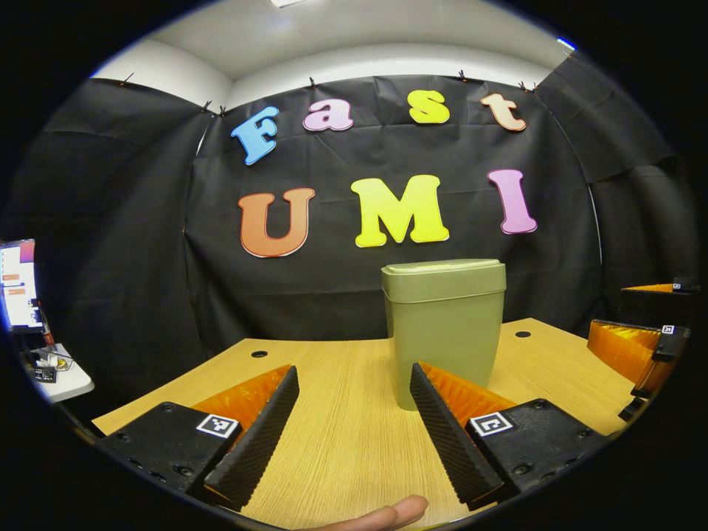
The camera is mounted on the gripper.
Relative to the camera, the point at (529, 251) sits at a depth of 0.70 metres.
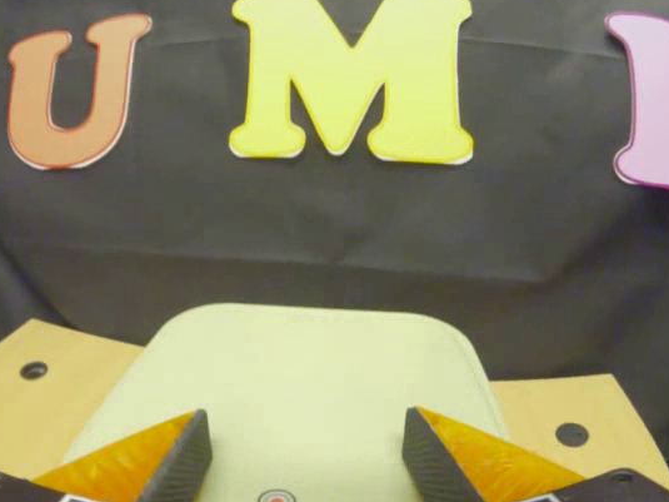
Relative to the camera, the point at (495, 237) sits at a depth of 0.54 metres.
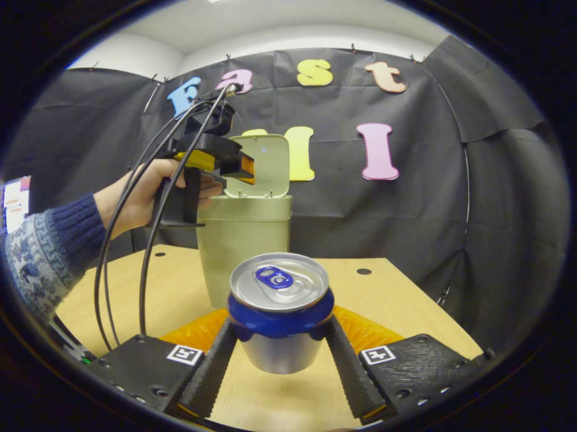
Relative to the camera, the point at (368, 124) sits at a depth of 0.72 metres.
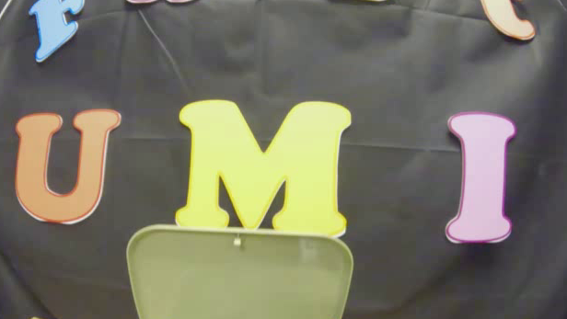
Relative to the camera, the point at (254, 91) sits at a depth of 0.59 metres.
